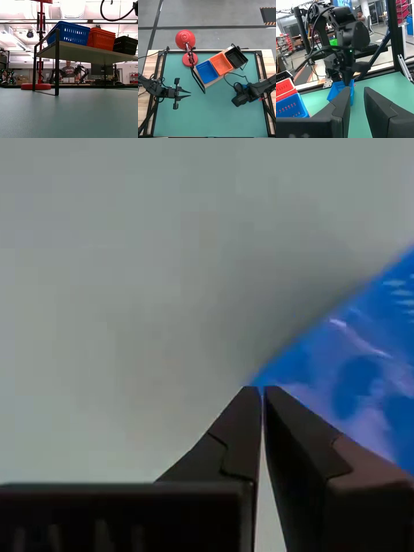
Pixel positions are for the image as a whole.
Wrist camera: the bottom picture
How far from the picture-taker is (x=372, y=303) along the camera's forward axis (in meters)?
0.216

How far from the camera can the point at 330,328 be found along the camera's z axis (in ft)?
0.720

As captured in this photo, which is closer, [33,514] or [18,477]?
[33,514]

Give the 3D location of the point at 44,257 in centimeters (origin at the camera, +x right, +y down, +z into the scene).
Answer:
(-9.4, -5.1, 22.4)

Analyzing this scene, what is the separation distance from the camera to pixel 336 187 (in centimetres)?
21.5

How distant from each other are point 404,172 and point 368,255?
0.052 m

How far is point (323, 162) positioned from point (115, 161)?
12.0 centimetres

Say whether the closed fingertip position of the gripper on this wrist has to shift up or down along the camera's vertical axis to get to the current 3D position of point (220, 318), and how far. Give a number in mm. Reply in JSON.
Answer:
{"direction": "up", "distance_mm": 35}

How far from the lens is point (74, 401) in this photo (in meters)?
0.233

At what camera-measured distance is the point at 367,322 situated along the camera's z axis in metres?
0.218

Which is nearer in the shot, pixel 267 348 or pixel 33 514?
pixel 33 514

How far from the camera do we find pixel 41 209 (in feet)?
0.726

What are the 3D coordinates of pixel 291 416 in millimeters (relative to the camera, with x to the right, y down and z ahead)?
(19, 16, 84)

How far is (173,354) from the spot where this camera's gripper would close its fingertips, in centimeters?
12.7

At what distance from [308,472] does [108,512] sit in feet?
0.142

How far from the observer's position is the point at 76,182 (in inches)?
8.62

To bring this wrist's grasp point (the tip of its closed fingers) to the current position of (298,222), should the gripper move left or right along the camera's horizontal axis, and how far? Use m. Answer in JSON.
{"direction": "right", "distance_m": 0.036}

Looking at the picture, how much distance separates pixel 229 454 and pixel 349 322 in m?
0.175

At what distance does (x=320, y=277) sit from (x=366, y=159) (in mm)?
74

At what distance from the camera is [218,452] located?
6.8cm

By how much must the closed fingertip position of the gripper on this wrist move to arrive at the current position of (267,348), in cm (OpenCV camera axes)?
(1.9, -1.6, 11.9)

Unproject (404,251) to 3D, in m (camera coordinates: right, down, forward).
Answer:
(0.119, -0.057, 0.218)

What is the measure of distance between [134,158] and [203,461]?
0.202 metres

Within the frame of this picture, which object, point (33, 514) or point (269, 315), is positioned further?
point (269, 315)

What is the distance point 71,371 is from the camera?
0.231 meters
